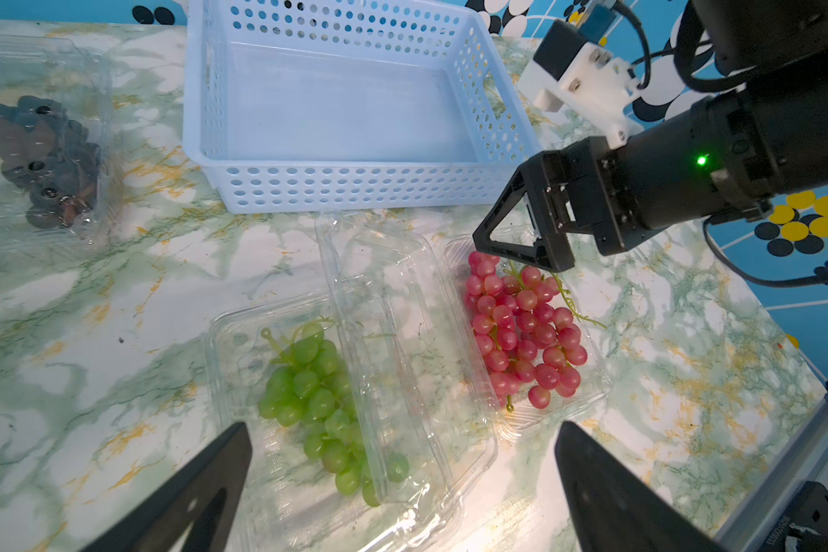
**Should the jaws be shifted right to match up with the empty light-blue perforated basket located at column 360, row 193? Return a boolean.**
False

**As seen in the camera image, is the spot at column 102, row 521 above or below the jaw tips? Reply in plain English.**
In the camera image, the spot at column 102, row 521 is below the jaw tips.

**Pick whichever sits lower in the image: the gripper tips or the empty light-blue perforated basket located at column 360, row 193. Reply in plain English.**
In the image, the gripper tips appear lower than the empty light-blue perforated basket located at column 360, row 193.

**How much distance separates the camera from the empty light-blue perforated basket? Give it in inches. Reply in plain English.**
Its depth is about 12.6 inches.

